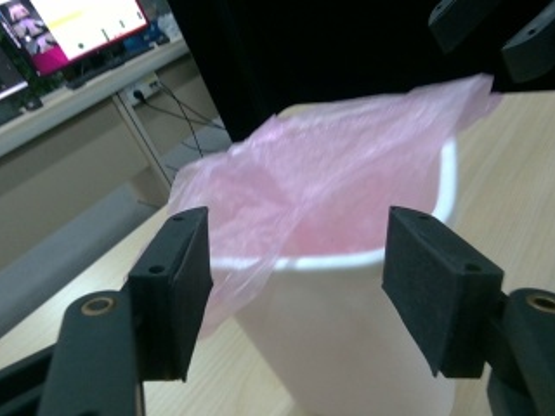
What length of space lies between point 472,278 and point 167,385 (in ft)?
0.98

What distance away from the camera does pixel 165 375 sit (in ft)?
0.24

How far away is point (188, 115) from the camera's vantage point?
6.025 ft

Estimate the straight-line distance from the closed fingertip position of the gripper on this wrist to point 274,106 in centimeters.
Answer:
153.8

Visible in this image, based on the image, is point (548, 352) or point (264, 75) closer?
point (548, 352)

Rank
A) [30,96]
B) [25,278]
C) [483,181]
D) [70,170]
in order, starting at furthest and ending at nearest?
[25,278], [30,96], [70,170], [483,181]

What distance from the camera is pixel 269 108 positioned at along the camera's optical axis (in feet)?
5.18

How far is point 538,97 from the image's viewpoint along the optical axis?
46.4 cm

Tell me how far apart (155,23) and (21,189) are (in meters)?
1.09

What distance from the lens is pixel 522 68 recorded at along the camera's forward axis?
180mm

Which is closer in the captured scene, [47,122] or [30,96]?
[47,122]

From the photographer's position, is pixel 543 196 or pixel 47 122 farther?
pixel 47 122

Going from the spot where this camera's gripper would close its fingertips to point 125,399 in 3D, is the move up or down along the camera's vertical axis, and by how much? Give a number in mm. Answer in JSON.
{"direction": "down", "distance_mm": 17}

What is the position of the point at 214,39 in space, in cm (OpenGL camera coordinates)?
(-25.6, 68.1, -150.7)

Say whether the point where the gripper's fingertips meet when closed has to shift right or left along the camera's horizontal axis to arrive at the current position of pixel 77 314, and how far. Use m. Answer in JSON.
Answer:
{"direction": "left", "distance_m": 0.041}

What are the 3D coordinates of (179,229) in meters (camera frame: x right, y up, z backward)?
(-0.024, -0.005, -0.090)

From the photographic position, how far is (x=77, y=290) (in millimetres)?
473

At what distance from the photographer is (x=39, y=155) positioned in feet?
4.64

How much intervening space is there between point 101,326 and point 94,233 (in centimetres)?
229.6

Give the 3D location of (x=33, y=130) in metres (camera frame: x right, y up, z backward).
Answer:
(-0.909, 0.288, -1.373)

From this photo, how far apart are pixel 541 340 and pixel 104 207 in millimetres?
2570

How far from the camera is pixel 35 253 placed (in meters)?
2.16

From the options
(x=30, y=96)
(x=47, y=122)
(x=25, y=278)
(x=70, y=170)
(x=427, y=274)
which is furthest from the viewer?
(x=25, y=278)

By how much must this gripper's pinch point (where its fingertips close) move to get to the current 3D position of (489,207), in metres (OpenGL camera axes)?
(0.187, 0.008, -0.233)

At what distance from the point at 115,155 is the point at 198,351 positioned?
4.913ft

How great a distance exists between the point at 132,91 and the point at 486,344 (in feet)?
5.80

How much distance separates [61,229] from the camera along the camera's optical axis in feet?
7.54
